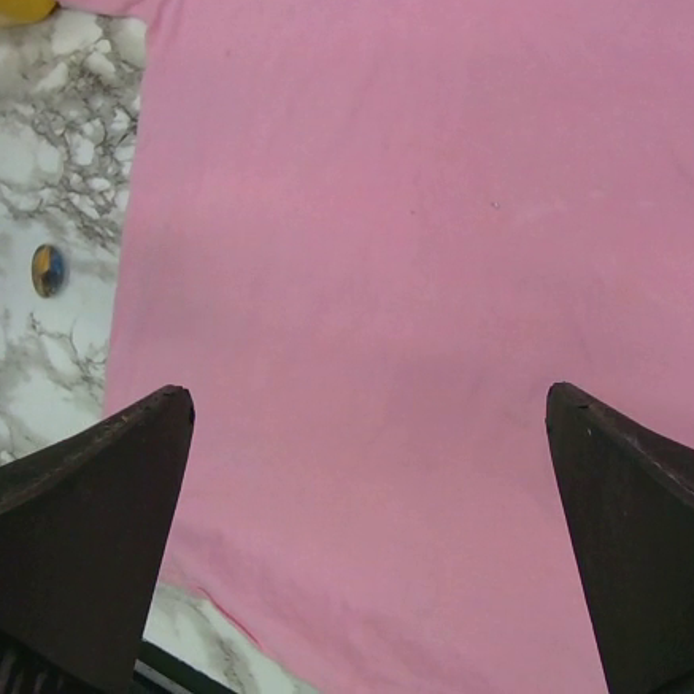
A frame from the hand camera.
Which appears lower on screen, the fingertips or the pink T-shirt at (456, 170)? the fingertips
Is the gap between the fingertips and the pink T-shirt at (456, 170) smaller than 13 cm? nope
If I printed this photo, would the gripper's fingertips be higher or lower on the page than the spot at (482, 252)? lower
